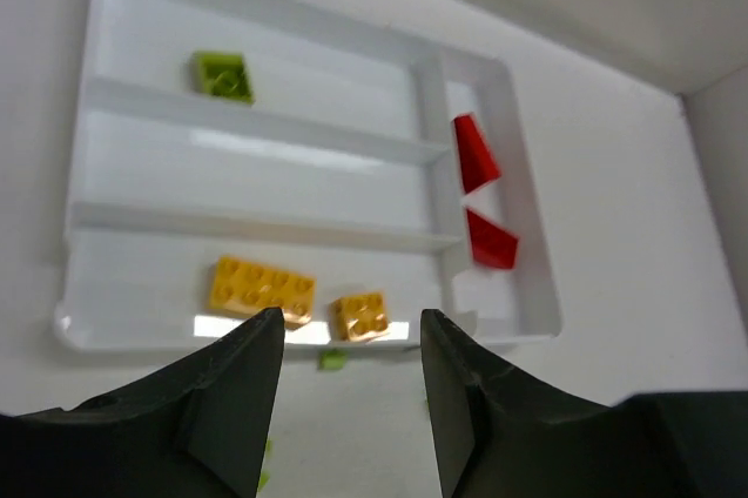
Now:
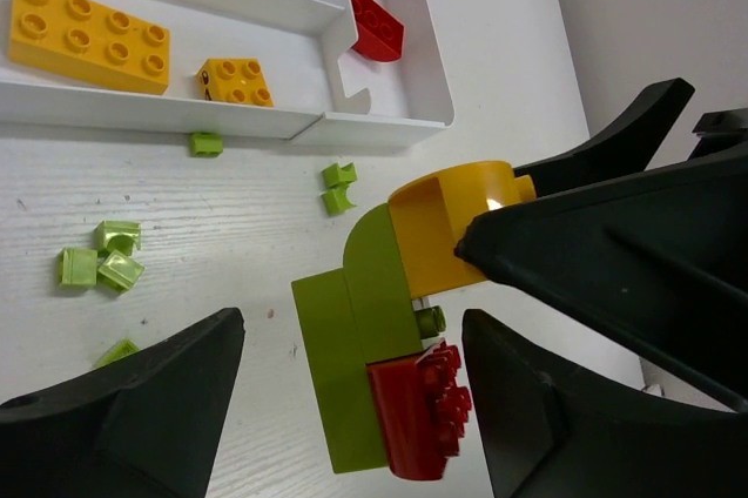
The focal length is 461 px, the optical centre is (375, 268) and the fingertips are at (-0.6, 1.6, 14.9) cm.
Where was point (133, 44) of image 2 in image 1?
[288, 295]
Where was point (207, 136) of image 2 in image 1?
[334, 355]
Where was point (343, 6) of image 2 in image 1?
[459, 237]
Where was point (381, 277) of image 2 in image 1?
out of view
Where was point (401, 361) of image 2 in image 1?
out of view
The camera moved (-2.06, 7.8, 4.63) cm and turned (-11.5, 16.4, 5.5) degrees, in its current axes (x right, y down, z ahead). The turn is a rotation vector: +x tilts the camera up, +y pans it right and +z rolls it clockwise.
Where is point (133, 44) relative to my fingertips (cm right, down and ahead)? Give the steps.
In image 1: (288, 295)
Lens distortion: small
Corrected for the turn = (288, 295) rotated by (11.5, -16.4, -5.5) degrees = (137, 216)
Shift in y = 216 - 44 = 172 px
Pixels from centre = 216 - 268 = -52 px
Depth = (focal length × move down - pixels from centre × move ahead) / shift = (461 × 7.8 - (-52) × 4.63) / 172 = (3595.8 - (-240.76)) / 172 = 3836.56 / 172 = 22.3 cm
Right of the camera ≈ -11.9 cm
Down from the camera ≈ -11.0 cm
Offset = (right, down, depth) - fingertips = (-11.9, -11.0, 22.3) - (-0.6, 1.6, 14.9) = (-11.3, -12.6, 7.4) cm
Would closing now pinch that exact spot? no
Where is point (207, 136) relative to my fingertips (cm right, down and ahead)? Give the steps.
In image 1: (334, 355)
Lens distortion: small
Corrected for the turn = (334, 355) rotated by (11.5, -16.4, -5.5) degrees = (200, 274)
Shift in y = 274 - 136 = 138 px
Pixels from centre = 274 - 268 = 6 px
Depth = (focal length × move down - pixels from centre × move ahead) / shift = (461 × 7.8 - 6 × 4.63) / 138 = (3595.8 - 27.78) / 138 = 3568.02 / 138 = 25.9 cm
Right of the camera = (x - centre x) × depth / focal length = (207 - 375) × 25.9 / 461 = -9.4 cm
Down from the camera = (y - centre y) × depth / focal length = (136 - 268) × 25.9 / 461 = -7.4 cm
Offset = (right, down, depth) - fingertips = (-9.4, -7.4, 25.9) - (-0.6, 1.6, 14.9) = (-8.8, -9.0, 11.0) cm
Would closing now pinch that exact spot? no
